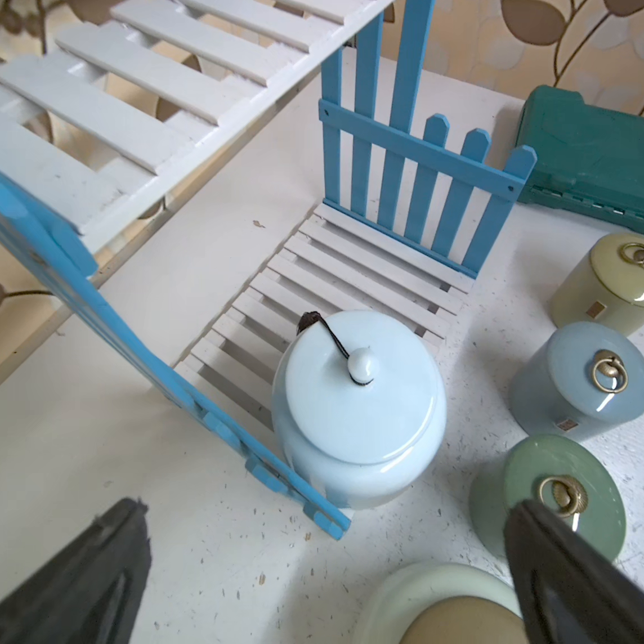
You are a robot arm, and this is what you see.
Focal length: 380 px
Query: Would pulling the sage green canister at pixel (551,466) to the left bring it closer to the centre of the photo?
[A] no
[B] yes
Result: B
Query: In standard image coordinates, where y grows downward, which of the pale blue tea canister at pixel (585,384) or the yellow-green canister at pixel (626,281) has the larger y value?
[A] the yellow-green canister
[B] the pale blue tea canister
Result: B
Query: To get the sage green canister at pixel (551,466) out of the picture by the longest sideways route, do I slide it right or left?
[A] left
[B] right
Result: A
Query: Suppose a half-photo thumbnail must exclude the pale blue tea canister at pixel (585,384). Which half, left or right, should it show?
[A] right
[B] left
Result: B
